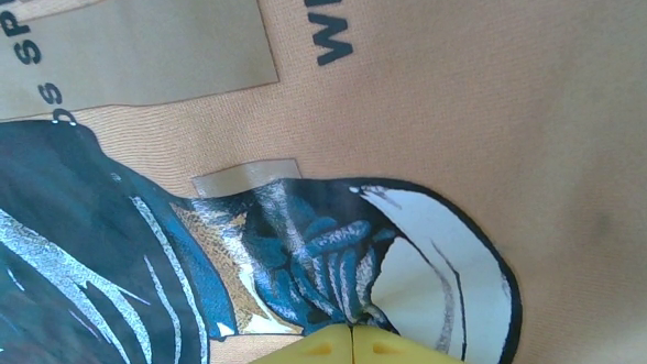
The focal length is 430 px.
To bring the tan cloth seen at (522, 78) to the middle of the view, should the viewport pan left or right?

Right

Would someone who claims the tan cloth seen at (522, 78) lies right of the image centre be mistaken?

No

